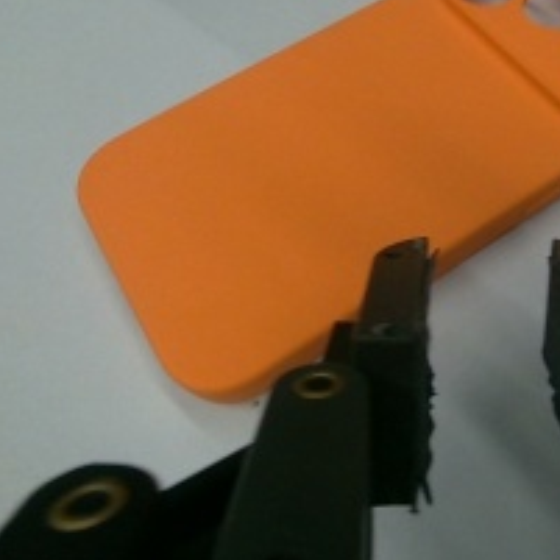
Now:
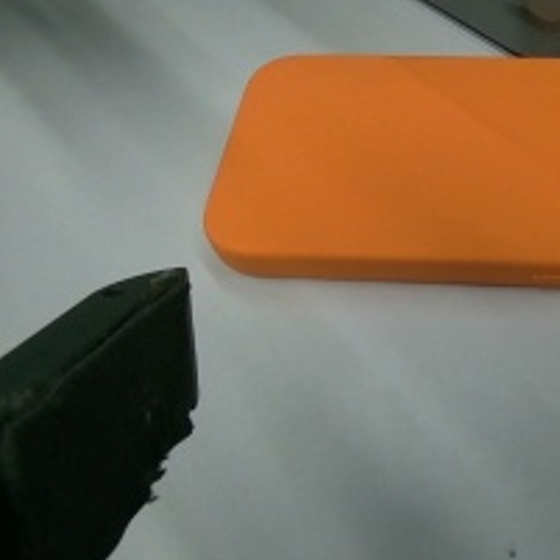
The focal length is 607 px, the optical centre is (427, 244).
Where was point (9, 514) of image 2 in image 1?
on the gripper
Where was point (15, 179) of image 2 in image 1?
out of view
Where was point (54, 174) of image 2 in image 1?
out of view
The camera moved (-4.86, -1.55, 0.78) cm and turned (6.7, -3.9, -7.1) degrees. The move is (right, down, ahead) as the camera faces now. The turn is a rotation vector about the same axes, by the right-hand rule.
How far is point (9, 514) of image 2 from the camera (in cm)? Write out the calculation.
Same point in image 1: it moves with the camera, so can't triangulate
Depth ≈ 5.4 cm
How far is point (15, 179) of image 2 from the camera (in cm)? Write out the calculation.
Same point in image 1: out of view, so can't triangulate
Depth ≈ 17.6 cm
